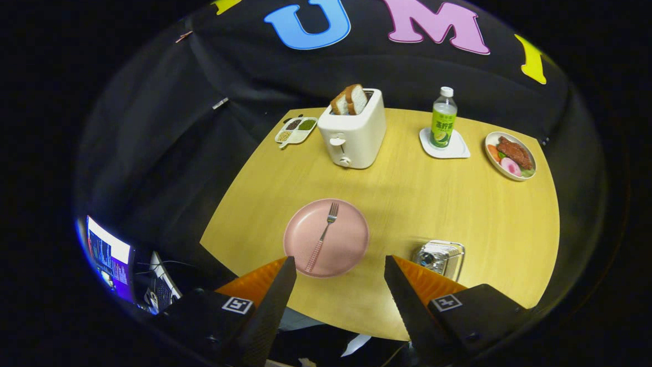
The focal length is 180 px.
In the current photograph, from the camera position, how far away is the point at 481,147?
0.395 meters

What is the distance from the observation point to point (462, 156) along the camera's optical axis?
39.1 centimetres

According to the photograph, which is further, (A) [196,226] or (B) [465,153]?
(A) [196,226]

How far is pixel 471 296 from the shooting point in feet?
0.169

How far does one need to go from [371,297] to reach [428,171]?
1.202 feet

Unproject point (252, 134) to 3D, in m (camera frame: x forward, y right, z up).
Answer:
(1.111, -0.496, 0.380)

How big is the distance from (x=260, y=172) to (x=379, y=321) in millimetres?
614

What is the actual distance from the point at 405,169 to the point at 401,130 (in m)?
0.193

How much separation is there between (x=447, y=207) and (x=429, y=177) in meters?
0.103

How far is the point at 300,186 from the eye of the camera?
1.703 ft

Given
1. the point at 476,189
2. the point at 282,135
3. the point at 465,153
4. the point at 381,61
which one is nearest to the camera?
the point at 476,189

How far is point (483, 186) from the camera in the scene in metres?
0.330

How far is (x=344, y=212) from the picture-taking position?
414mm

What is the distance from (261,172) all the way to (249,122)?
0.630m

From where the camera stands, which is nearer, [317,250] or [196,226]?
[317,250]

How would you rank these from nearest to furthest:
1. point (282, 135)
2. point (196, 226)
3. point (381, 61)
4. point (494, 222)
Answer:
point (494, 222)
point (381, 61)
point (282, 135)
point (196, 226)

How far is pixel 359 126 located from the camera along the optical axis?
1.196 ft

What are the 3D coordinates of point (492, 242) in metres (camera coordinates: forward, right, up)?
(0.247, 0.356, -0.144)

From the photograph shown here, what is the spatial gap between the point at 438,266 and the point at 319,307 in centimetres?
26.3

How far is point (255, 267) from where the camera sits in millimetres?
402

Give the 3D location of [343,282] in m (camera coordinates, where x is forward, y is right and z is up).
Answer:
(0.323, 0.032, -0.233)

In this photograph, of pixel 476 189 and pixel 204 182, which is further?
pixel 204 182

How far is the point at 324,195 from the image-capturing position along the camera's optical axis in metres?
0.473
